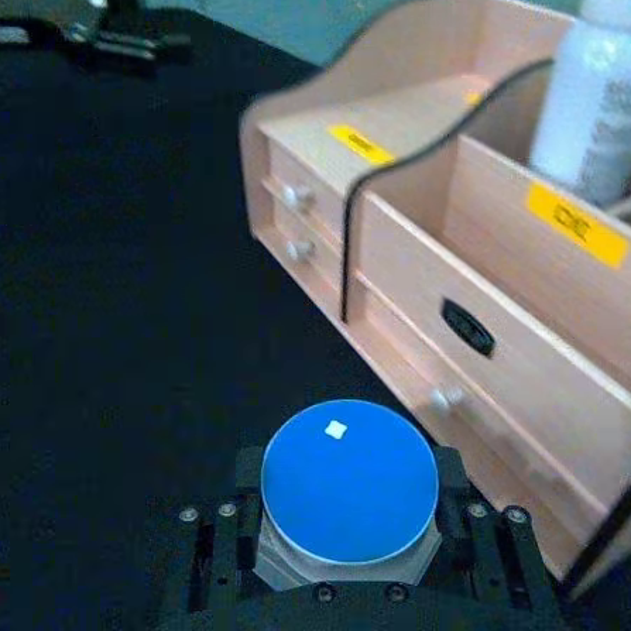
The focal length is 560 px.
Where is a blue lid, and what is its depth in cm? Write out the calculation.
Location: (349, 469)
Edge pixels: (263, 482), (438, 482)
Size in pixels = 438 - 263 = 175 px
Physical size ≈ 4.6 cm
Depth = focal length · physical size / size in pixels = 560 · 4.6 / 175 = 14.7 cm
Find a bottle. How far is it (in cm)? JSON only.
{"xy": [616, 62], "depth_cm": 20.8}
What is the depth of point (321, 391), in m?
0.288
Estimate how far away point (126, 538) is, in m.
0.230
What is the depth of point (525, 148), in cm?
30.6
